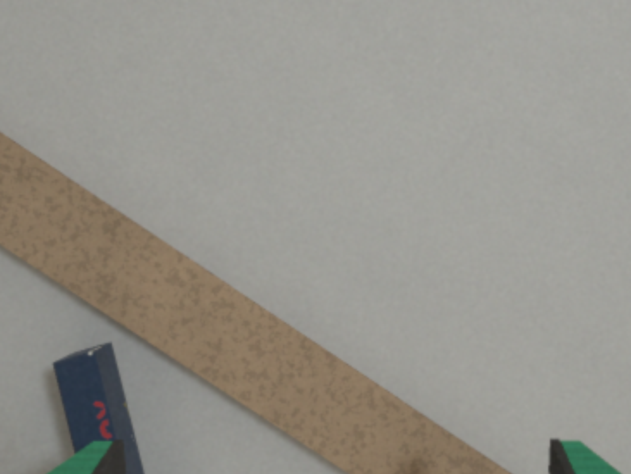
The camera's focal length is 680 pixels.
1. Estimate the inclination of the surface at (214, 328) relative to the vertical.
90 deg.
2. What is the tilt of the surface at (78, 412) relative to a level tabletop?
1 deg.
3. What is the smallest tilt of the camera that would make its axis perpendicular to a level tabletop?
4 deg.
